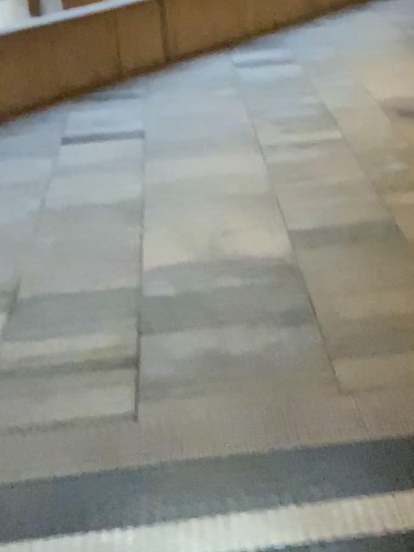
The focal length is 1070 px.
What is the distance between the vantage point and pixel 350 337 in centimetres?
348

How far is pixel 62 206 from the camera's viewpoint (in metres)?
4.80

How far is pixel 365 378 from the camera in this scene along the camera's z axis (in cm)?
323

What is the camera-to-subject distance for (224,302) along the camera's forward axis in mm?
3809

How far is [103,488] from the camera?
284 cm

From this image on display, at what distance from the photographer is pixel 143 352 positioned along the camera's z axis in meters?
3.52

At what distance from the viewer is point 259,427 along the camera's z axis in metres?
3.02

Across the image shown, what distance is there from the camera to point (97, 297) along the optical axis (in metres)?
3.93

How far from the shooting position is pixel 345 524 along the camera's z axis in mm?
2577
